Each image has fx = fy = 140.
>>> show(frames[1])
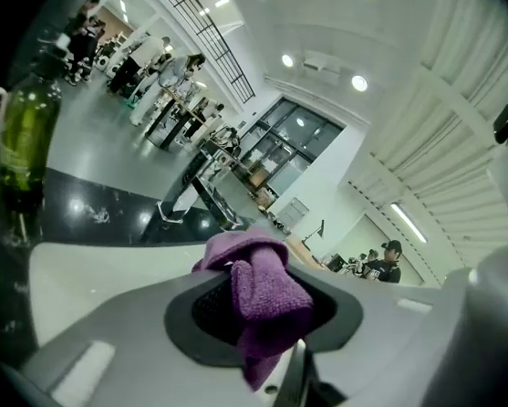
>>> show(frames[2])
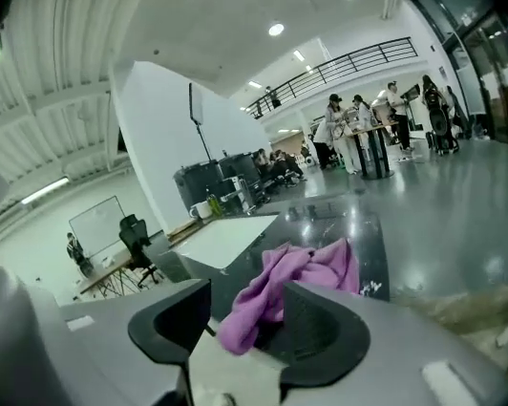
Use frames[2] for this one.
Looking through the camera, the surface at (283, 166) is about 3.28 m away.
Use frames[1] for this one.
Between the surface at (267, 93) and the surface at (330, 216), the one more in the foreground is the surface at (330, 216).
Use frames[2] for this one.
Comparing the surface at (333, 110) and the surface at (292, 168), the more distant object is the surface at (292, 168).
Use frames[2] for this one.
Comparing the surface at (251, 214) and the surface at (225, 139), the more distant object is the surface at (225, 139).
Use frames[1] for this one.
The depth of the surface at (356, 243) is 3.43 m.
